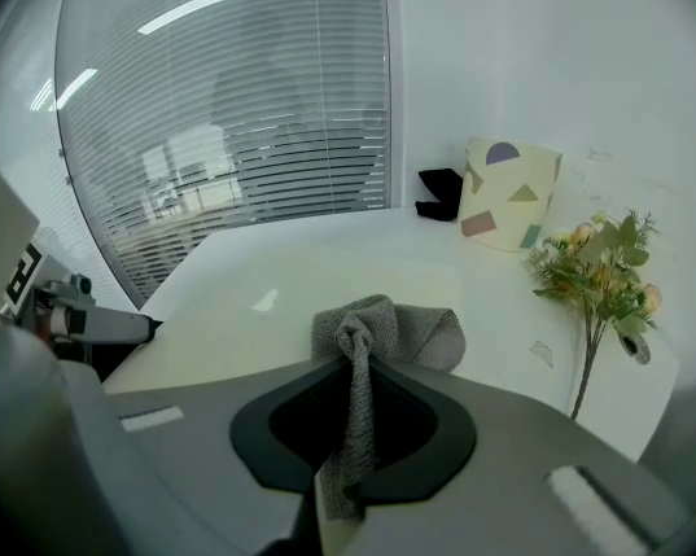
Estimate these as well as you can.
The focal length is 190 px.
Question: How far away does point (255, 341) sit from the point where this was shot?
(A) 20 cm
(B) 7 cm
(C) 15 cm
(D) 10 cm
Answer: A

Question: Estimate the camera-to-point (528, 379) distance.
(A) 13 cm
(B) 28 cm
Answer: A

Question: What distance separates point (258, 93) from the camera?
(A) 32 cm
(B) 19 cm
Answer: A

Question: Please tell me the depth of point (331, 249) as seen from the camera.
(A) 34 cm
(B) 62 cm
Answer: A

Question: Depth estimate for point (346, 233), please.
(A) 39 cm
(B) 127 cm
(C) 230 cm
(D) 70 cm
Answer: A

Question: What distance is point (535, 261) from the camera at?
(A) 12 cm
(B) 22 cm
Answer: B

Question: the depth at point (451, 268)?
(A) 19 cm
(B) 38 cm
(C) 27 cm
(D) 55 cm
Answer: C

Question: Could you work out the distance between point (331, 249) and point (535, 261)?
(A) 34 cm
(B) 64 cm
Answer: A

